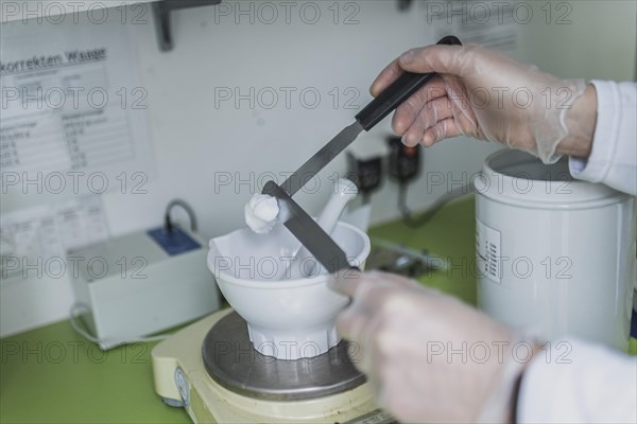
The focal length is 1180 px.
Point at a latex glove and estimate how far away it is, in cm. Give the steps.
Position in the image: (492, 102)
Edge pixels: (375, 81), (594, 121)
Size in the image = sqrt((594 - 375)^2 + (121 - 81)^2) = 223 px
Real size: about 20.1 cm
Depth = focal length * real size / size in the image = 1180 * 20.1 / 223 = 106.4 cm
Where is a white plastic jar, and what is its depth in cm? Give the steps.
Position in the image: (553, 251)
Edge pixels: (492, 156), (619, 349)
Size in the image = sqrt((619 - 492)^2 + (349 - 156)^2) = 231 px
Real size: about 20.8 cm
Depth = focal length * real size / size in the image = 1180 * 20.8 / 231 = 106.3 cm
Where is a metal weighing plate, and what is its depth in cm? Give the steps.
Position in the image: (272, 371)
Edge pixels: (202, 352), (361, 384)
Size in the image = sqrt((361 - 202)^2 + (384 - 352)^2) = 162 px
Real size: about 14.4 cm
Depth = focal length * real size / size in the image = 1180 * 14.4 / 162 = 104.9 cm
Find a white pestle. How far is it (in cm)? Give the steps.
Position in the image: (327, 226)
Edge pixels: (293, 279), (350, 181)
Size in the image = sqrt((350 - 293)^2 + (279 - 181)^2) = 113 px
Real size: about 10.5 cm
Depth = focal length * real size / size in the image = 1180 * 10.5 / 113 = 109.6 cm
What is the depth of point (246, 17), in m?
1.27
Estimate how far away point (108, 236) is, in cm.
127.9
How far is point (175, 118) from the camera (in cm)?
126.6
